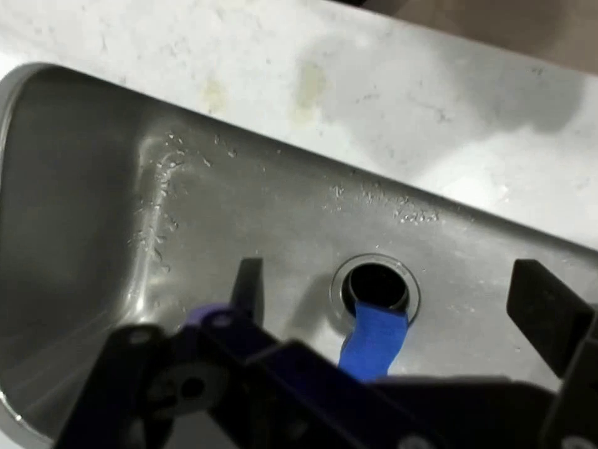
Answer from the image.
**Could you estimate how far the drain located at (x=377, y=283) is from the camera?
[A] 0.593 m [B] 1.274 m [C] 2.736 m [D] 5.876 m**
A

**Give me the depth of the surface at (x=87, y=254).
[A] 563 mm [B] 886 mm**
A

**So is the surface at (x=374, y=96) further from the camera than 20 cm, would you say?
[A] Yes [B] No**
A

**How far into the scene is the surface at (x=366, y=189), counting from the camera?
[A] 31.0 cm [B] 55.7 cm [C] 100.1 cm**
B

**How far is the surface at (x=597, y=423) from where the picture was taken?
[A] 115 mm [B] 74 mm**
B

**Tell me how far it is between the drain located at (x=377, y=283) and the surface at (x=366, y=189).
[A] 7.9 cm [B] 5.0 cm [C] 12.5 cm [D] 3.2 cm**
C

